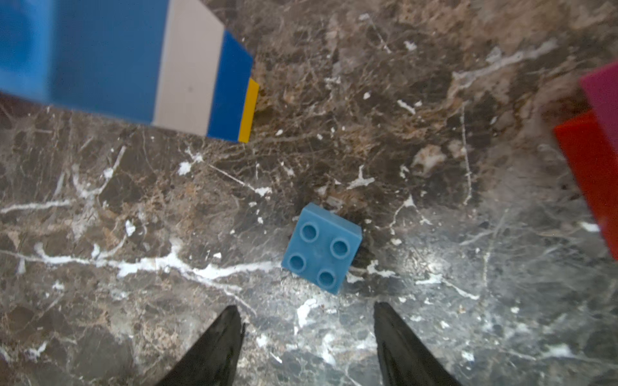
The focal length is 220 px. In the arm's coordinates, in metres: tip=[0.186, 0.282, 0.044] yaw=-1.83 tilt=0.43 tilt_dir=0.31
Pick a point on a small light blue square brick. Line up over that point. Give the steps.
Small light blue square brick: pixel (321, 248)
Spot straight below the gripper: (316, 294)
Error right in the picture ≈ 0.002 m
Error up in the picture ≈ 0.023 m
Picture right, in the arm's axes = (cos(yaw), sin(yaw)) = (cos(-1.83), sin(-1.83)) = (-0.256, -0.967)
Picture up, in the arm's axes = (-sin(yaw), cos(yaw)) = (0.967, -0.256)
Move = error right × picture right + error up × picture up = 0.002 × (-0.256, -0.967) + 0.023 × (0.967, -0.256) = (0.022, -0.008) m
New position = tip + move = (0.186, 0.282) + (0.022, -0.008) = (0.208, 0.274) m
Length of the move = √(0.022² + (-0.008)²) = 0.023 m
Lined up already (within 0.02 m)? 0.023 ≥ 0.02, so no
